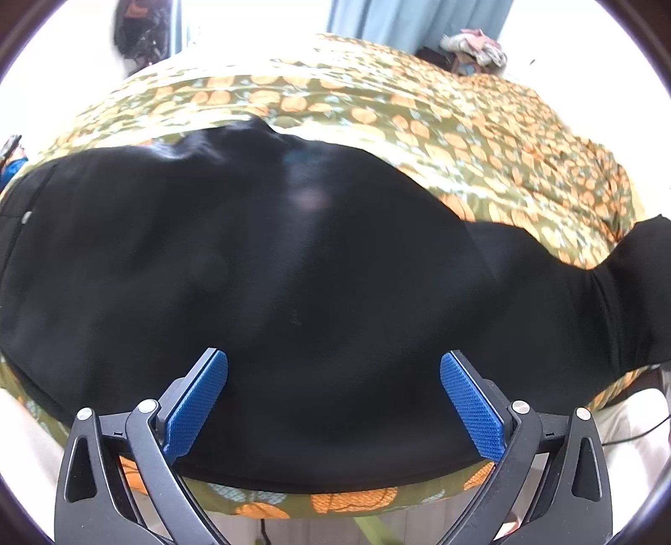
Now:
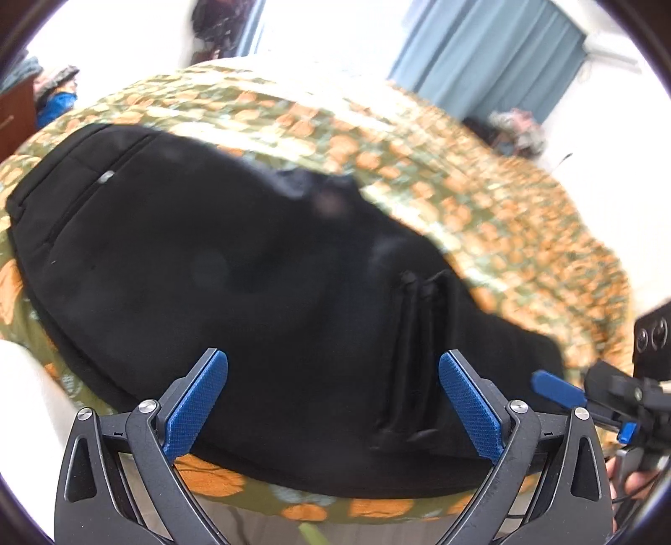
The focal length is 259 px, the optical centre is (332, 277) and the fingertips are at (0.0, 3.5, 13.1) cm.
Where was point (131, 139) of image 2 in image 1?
[43, 175]
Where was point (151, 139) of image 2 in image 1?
[56, 167]
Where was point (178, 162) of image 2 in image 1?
[75, 177]
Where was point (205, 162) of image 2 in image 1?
[96, 164]
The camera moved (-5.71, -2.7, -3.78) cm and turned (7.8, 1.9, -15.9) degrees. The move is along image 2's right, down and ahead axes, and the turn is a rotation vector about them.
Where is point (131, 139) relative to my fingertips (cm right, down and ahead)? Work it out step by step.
Match in image 1: (43, 175)
Lens distortion: too large to triangulate
Estimated depth ≈ 14.3 cm
Right of the camera ≈ -16.7 cm
Down from the camera ≈ -11.5 cm
From the fingertips = (right, down, depth) - fingertips = (-16.7, -11.5, 14.3) - (0.0, 3.5, 13.1) = (-16.7, -15.0, 1.2) cm
Would the fingertips close on that exact spot? no
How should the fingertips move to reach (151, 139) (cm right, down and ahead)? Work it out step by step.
Match in image 1: (56, 167)
Lens distortion: too large to triangulate
Estimated depth ≈ 15.2 cm
Right of the camera ≈ -15.0 cm
Down from the camera ≈ -11.4 cm
From the fingertips = (right, down, depth) - fingertips = (-15.0, -11.4, 15.2) - (0.0, 3.5, 13.1) = (-15.0, -14.9, 2.1) cm
Would the fingertips close on that exact spot? no
